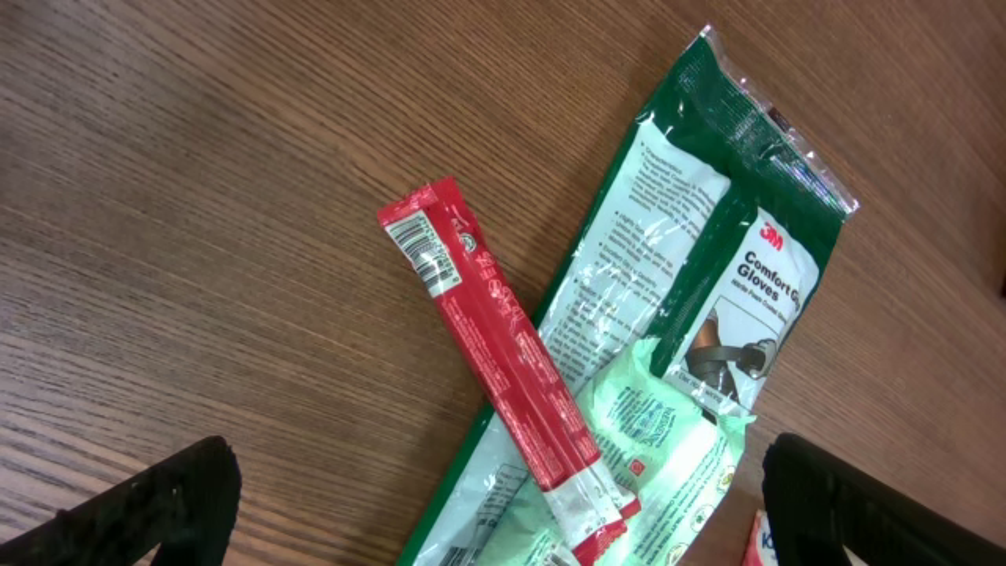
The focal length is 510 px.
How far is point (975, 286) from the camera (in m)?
0.330
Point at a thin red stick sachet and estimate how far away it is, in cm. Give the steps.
Position in the image: (428, 220)
Edges: (485, 387), (546, 352)
Apparent size = √((546 − 485)² + (387 − 352)²) = 70 px
True size ≈ 2.7 cm
Distance = focal length × true size / apparent size = 510 × 2.7 / 70 = 19.7 cm
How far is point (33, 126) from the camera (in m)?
0.153
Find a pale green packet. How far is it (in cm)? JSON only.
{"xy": [671, 453], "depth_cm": 20.3}
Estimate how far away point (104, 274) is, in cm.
16.4
